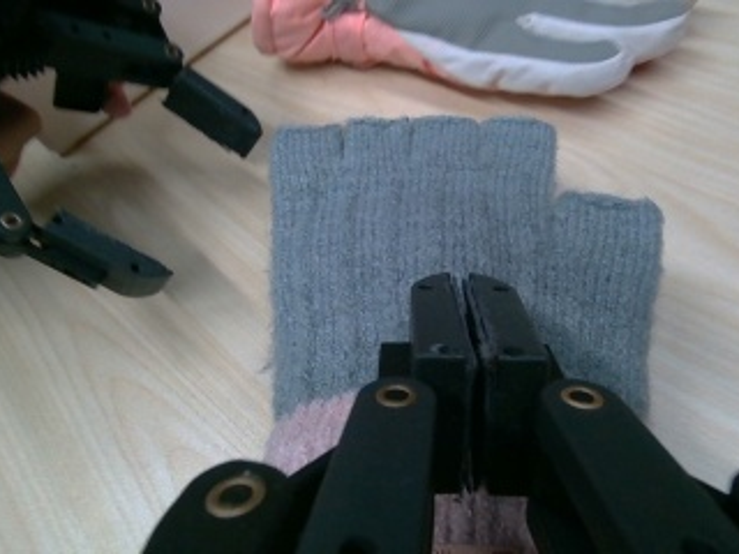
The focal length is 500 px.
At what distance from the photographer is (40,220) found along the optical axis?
0.895ft

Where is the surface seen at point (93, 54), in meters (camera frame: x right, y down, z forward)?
(-0.106, -0.086, 0.201)

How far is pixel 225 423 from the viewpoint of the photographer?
18.2 centimetres

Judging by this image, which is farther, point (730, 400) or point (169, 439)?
point (169, 439)

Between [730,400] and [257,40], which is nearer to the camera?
[730,400]

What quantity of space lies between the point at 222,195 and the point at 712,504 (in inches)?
9.21

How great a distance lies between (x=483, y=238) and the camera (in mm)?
139

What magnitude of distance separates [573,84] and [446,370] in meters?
0.173

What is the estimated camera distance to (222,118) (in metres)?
0.224

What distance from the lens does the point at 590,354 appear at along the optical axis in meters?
0.117

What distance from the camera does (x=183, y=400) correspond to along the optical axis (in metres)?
0.192

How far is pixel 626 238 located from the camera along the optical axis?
0.423ft

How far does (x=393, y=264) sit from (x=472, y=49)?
0.134 metres

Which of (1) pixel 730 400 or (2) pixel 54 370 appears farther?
(2) pixel 54 370

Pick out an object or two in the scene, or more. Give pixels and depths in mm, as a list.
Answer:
- grey palm (474, 28): 224 mm

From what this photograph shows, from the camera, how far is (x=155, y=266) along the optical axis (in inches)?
7.28

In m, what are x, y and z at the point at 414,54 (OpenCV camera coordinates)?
(0.022, -0.107, 0.238)

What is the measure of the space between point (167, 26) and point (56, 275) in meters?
0.156
